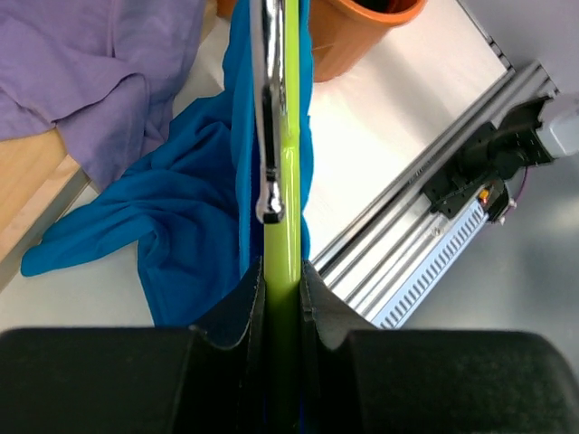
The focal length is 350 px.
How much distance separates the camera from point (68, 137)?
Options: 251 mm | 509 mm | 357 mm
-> 357 mm
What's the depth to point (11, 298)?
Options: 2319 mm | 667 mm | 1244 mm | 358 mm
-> 358 mm
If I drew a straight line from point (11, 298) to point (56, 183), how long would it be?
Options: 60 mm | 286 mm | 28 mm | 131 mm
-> 131 mm
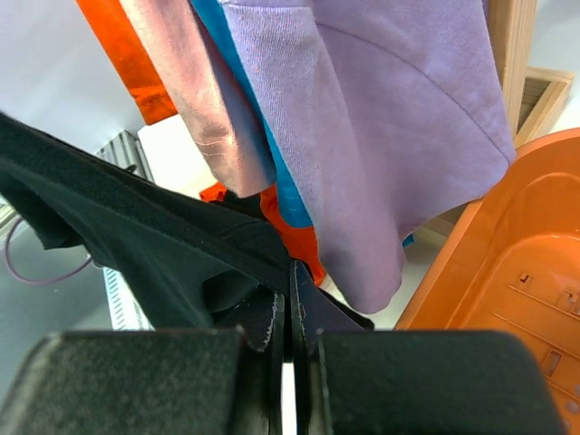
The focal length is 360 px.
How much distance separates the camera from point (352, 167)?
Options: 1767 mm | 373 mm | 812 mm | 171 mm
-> 171 mm
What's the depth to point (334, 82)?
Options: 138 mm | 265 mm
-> 138 mm
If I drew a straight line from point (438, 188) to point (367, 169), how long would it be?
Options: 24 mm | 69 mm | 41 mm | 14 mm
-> 69 mm
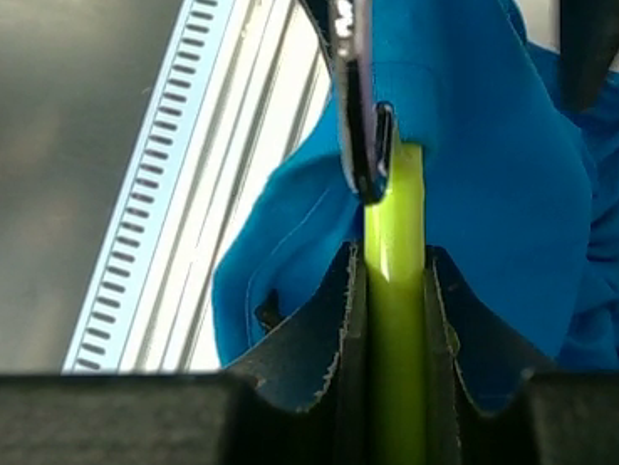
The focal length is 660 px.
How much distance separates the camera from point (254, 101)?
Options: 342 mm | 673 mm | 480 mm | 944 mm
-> 480 mm
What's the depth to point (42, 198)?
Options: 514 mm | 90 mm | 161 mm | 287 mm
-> 514 mm
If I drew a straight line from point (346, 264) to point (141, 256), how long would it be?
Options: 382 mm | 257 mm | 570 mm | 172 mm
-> 382 mm
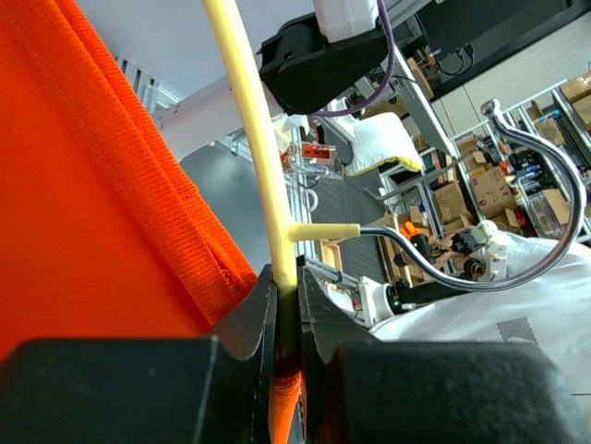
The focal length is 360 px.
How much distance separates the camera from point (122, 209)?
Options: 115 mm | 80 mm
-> 115 mm
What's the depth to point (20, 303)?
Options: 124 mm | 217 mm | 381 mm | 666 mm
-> 124 mm
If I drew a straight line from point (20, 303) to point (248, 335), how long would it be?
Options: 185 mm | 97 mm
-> 97 mm
